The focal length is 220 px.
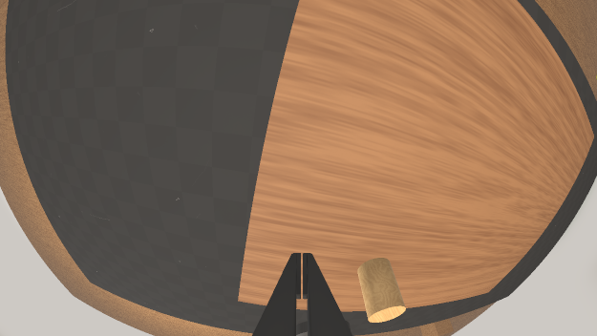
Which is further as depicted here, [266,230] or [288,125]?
[266,230]

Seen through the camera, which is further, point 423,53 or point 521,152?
point 521,152

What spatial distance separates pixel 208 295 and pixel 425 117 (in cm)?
29.3

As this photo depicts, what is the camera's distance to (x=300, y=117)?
4.99 inches

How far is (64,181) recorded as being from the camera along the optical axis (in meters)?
0.146

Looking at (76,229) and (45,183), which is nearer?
(45,183)

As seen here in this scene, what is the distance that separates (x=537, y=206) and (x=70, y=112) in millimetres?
546

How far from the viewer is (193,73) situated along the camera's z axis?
0.111 meters

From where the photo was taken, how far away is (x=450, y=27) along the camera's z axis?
96 millimetres

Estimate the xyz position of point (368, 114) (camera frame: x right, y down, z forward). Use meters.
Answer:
(0.042, -0.032, 0.126)

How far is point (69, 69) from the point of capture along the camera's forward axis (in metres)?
0.095

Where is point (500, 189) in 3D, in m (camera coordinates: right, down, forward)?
(0.204, 0.021, 0.160)

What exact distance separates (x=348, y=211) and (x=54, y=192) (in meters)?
0.337

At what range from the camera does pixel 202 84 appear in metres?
0.115

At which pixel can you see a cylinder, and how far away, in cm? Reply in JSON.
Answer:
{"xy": [380, 290], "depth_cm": 16.3}

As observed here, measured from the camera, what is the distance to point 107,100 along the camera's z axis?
113 mm

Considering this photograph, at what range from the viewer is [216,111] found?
0.124 metres

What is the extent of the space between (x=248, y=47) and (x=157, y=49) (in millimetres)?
58
